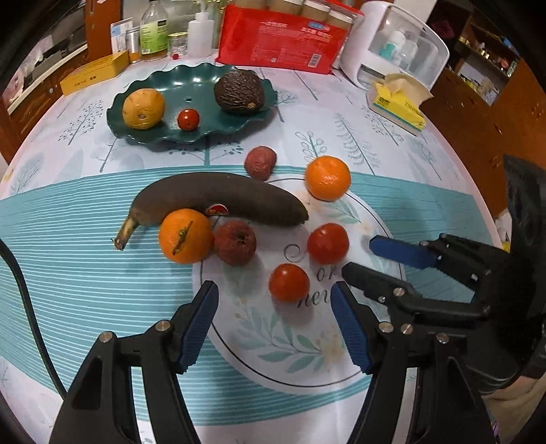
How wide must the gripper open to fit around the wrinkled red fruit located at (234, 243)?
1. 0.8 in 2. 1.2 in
2

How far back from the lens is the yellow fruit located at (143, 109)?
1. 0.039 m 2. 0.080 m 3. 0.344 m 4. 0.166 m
4

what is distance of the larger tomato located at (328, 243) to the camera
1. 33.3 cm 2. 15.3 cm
2

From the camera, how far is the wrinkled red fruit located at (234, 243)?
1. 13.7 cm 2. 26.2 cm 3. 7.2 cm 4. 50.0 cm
1

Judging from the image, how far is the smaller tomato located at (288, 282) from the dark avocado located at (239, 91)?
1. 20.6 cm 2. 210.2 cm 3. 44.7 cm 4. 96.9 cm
1

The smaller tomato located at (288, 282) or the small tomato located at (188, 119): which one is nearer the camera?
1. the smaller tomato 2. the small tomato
1

